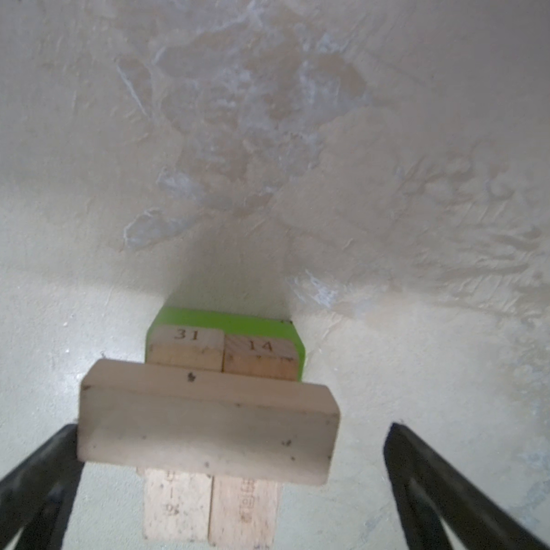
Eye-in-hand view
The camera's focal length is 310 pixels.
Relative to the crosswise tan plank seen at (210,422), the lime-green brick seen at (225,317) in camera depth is farther.
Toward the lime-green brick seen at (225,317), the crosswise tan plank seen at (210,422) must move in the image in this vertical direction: up.
